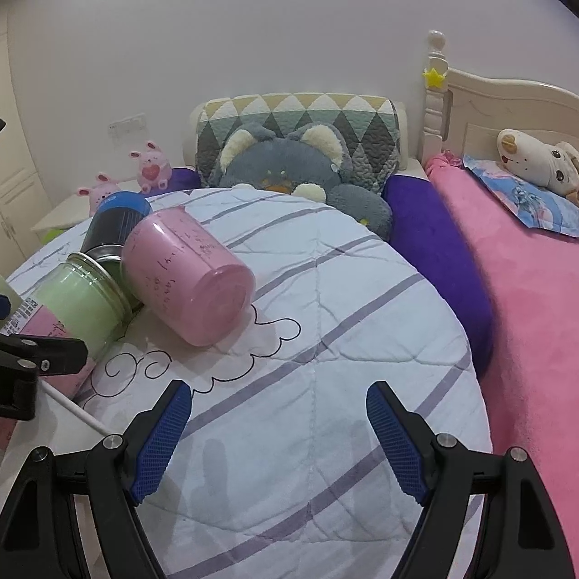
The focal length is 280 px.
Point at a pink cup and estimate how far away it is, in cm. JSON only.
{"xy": [192, 281], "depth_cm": 13.3}
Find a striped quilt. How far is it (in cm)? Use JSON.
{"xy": [328, 365], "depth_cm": 14.9}
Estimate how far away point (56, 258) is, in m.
0.270
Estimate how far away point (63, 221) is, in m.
1.009
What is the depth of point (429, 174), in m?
0.737
